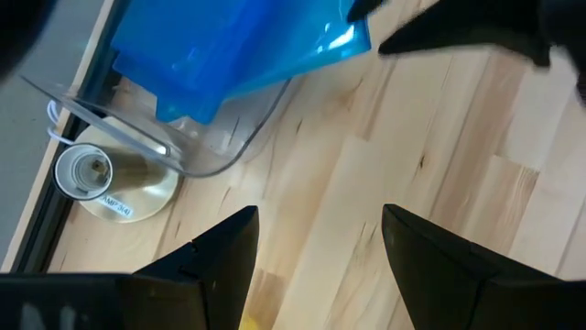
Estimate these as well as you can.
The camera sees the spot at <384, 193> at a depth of 27.6 centimetres.
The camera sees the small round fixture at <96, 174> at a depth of 21.4 centimetres.
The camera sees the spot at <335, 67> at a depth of 28.0 centimetres.
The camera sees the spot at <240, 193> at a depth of 28.3 centimetres.
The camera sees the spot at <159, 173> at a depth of 27.1 centimetres.
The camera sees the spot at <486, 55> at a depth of 27.3 centimetres.
